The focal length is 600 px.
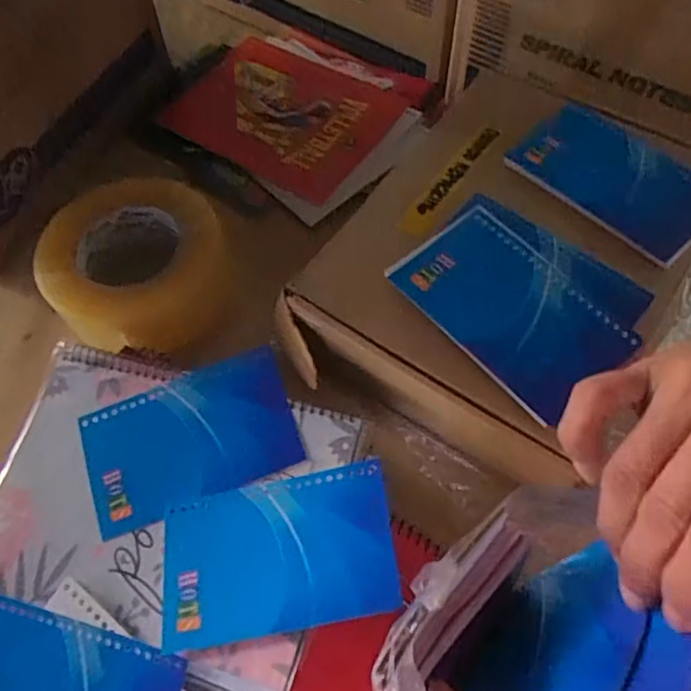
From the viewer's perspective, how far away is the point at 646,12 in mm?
477

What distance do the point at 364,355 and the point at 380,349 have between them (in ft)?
0.038

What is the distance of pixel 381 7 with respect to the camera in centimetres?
64.9

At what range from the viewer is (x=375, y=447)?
405mm

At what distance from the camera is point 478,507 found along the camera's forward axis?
1.231ft

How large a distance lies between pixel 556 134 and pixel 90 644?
17.17 inches

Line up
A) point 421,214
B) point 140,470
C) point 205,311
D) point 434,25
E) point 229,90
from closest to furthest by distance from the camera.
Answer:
point 140,470 → point 421,214 → point 205,311 → point 229,90 → point 434,25

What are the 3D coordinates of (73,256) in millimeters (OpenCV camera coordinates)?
(-201, -66, 443)

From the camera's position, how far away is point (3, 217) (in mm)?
473

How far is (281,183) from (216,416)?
0.238 meters

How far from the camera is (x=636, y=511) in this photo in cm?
20.1

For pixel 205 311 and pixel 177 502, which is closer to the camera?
pixel 177 502

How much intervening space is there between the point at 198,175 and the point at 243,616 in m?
0.368

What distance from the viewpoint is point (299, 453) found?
0.354 meters

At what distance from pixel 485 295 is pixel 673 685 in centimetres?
22.3

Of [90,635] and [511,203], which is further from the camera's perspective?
[511,203]

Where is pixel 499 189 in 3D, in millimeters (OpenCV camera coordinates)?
(106, -107, 409)

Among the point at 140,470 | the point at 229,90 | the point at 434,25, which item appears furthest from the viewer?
the point at 434,25

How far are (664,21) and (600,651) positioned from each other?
480 mm

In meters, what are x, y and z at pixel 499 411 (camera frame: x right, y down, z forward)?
(0.087, 0.038, 0.338)

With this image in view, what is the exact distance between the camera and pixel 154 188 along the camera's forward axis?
0.464 m

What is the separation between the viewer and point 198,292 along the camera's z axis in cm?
45.5
